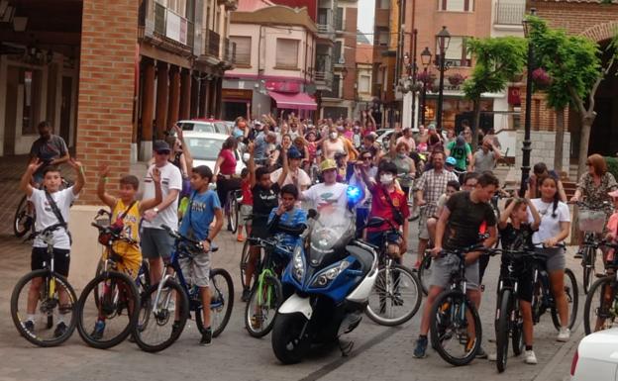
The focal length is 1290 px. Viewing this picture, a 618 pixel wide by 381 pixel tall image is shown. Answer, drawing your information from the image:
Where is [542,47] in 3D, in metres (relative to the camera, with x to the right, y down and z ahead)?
(5.45, -3.35, 30.03)

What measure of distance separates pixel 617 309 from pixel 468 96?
3084 cm

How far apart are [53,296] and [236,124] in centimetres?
2283

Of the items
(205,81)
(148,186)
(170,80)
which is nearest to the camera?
(148,186)

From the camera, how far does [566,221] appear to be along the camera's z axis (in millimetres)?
12555

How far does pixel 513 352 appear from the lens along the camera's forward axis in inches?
470

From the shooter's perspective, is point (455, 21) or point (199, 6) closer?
point (199, 6)

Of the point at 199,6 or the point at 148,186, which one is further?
the point at 199,6

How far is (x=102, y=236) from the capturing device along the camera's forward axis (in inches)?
460

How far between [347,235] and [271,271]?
49.1 inches

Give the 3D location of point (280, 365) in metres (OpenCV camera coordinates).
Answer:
(-0.24, 1.51, 11.05)

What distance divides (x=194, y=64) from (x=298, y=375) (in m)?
44.3

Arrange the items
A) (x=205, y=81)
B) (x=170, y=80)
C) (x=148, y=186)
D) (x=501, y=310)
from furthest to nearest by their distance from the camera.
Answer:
(x=205, y=81) > (x=170, y=80) > (x=148, y=186) > (x=501, y=310)

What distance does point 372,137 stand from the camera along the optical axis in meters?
25.9

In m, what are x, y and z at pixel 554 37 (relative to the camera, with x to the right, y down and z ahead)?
(5.69, -3.56, 29.84)

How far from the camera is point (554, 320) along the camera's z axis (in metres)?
12.9

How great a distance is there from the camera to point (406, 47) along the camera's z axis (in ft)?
241

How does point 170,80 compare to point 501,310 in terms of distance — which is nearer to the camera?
point 501,310

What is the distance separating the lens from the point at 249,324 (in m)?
12.4

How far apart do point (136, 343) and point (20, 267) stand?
15.1 ft

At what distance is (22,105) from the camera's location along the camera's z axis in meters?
38.2

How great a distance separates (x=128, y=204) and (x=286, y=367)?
8.08 feet

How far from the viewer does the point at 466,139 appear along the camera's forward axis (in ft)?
99.2
